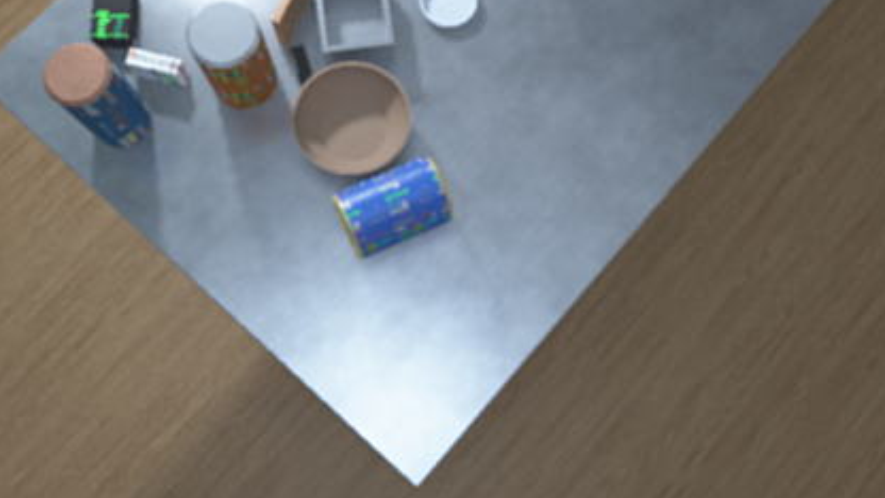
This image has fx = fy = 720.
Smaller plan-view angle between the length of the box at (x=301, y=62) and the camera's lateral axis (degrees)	72
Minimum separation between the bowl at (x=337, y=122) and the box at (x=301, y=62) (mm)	17
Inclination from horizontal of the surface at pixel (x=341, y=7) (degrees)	0
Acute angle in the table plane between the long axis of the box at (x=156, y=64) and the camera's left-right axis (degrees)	14
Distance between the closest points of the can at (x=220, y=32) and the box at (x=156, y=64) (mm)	28
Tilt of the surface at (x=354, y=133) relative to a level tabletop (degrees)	0
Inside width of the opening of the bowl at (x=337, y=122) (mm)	122
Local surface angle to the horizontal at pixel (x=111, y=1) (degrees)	0
